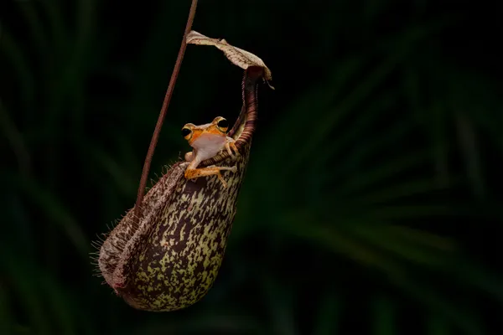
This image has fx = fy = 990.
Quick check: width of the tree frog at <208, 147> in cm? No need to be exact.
2
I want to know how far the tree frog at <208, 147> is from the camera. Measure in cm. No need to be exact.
38
